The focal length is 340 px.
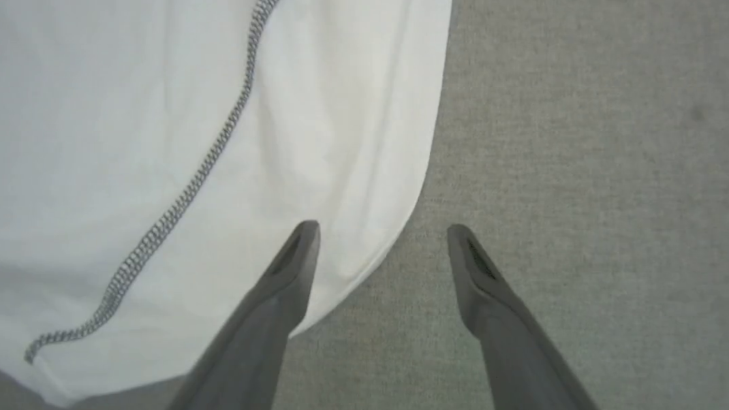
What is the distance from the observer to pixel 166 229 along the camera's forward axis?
136 millimetres

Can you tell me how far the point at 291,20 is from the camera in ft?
0.48

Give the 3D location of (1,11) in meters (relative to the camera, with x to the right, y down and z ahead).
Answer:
(-0.202, -0.108, 0.174)

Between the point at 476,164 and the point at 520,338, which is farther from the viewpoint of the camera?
the point at 476,164

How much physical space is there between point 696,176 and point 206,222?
20.1 centimetres

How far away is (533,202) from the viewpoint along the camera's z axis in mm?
136

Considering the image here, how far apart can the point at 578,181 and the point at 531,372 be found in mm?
101

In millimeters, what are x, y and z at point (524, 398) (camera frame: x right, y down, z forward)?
(30, 36, 62)

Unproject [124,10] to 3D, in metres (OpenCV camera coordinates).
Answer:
(-0.119, -0.097, 0.162)

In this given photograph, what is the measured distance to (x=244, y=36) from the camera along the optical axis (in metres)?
0.15

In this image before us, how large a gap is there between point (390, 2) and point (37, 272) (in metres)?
0.19

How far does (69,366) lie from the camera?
0.445 feet

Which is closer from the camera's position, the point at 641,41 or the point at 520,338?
the point at 520,338

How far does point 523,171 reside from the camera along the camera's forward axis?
138 millimetres

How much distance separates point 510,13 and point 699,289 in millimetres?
139

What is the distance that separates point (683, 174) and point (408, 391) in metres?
0.14

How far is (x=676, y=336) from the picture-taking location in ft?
0.40

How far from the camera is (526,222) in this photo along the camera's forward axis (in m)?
0.14

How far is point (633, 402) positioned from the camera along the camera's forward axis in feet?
0.40

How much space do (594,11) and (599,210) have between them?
93mm

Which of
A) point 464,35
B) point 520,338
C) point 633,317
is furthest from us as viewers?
point 464,35

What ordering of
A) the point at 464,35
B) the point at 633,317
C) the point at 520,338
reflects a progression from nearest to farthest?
the point at 520,338 < the point at 633,317 < the point at 464,35

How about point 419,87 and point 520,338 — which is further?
point 419,87
